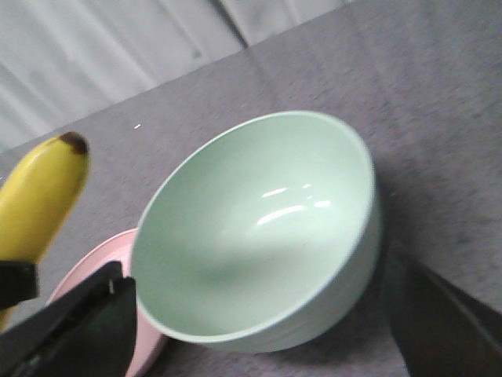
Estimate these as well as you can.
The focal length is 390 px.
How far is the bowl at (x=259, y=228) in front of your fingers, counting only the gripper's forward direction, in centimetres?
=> Approx. 23 cm.
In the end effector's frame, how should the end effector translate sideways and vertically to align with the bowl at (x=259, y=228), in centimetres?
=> Right: 1 cm; down: 10 cm.
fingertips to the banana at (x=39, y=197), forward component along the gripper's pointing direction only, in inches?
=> Approx. 4 in.
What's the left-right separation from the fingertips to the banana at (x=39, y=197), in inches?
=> Left: 5 in.
